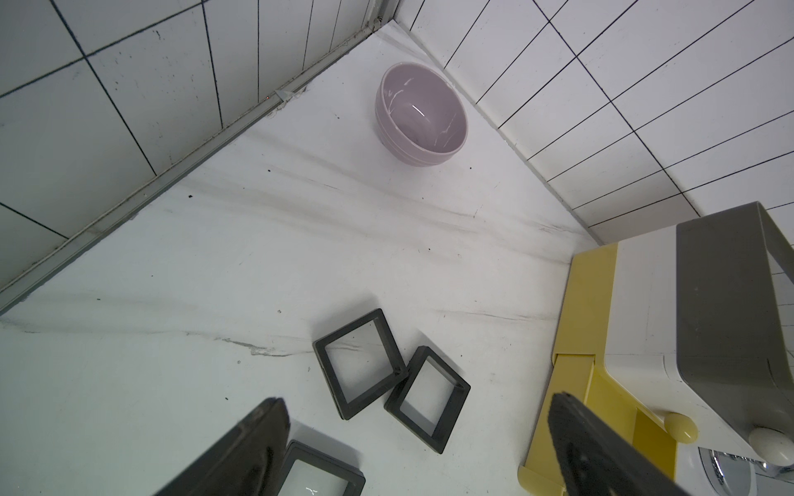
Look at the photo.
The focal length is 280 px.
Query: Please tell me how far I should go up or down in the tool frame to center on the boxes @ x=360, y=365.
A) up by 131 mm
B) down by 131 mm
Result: B
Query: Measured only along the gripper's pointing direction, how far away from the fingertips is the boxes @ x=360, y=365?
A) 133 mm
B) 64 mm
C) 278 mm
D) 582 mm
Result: A
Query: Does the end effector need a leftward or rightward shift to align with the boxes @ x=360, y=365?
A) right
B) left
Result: B
